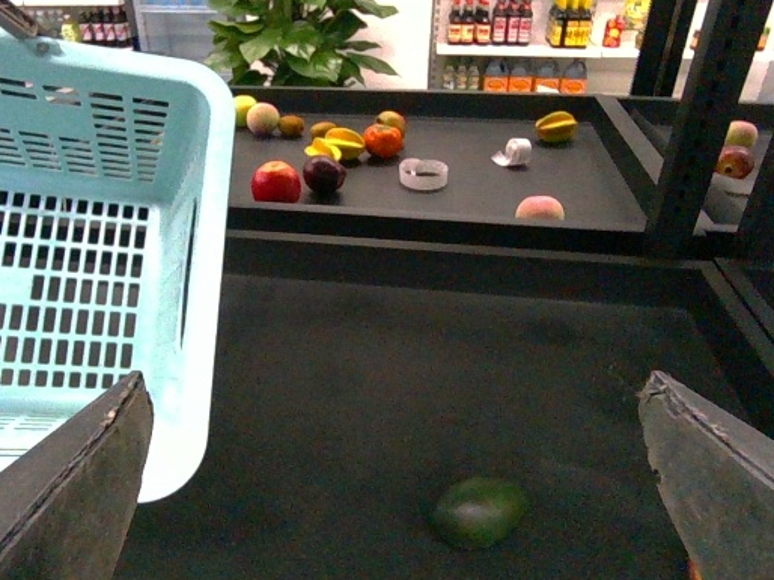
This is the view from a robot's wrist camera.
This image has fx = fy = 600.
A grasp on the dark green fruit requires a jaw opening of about 7.9 centimetres.
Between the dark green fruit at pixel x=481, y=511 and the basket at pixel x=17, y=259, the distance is 46.9 centimetres.
